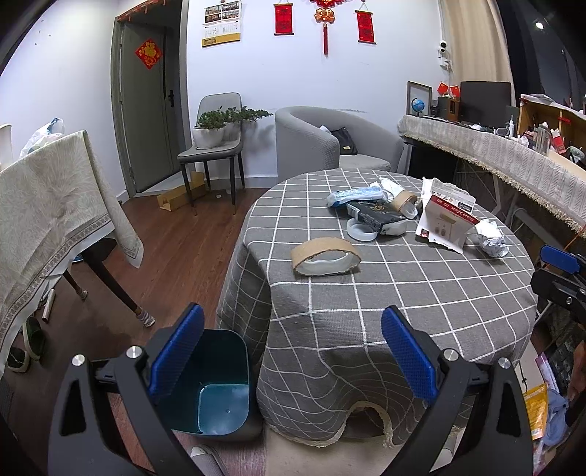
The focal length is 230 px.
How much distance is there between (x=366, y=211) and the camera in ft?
0.872

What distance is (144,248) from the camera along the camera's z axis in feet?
3.750

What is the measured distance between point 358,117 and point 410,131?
1.408 feet

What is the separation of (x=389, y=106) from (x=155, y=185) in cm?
242.9

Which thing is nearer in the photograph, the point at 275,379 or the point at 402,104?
the point at 275,379

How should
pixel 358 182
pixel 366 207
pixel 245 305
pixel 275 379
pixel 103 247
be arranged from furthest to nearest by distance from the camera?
pixel 103 247 > pixel 358 182 > pixel 245 305 > pixel 366 207 > pixel 275 379

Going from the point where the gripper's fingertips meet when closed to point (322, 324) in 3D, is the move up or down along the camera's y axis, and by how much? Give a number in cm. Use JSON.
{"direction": "down", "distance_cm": 2.9}

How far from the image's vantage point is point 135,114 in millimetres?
1621

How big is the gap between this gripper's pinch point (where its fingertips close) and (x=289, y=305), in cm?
6.2

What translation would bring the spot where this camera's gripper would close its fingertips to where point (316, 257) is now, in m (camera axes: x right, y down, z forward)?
(0.024, -0.021, 0.072)

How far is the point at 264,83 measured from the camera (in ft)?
4.481

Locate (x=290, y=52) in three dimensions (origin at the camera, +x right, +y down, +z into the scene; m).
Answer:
(-0.004, -1.404, 1.218)

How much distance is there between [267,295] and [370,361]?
17.9 centimetres

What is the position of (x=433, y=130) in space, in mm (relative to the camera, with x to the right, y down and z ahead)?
(907, -719, 1097)

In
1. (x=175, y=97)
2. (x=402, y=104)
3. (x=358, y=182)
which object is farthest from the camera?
(x=175, y=97)

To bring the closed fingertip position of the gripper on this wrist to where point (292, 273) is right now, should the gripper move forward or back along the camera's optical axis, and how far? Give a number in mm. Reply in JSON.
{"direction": "forward", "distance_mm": 81}

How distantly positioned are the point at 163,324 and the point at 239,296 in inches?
24.31

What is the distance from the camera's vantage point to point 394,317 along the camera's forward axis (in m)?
0.095

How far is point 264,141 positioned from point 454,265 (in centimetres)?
168.8

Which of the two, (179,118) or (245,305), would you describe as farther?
(179,118)

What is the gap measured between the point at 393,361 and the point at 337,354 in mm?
45

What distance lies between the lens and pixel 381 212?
0.269m

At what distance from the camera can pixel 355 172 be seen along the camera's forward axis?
49.2 cm

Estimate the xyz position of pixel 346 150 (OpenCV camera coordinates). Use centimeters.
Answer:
(36.2, -60.6, 136.3)

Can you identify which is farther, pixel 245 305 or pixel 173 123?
pixel 173 123

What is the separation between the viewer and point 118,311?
746 mm

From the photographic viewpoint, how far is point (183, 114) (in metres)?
1.481
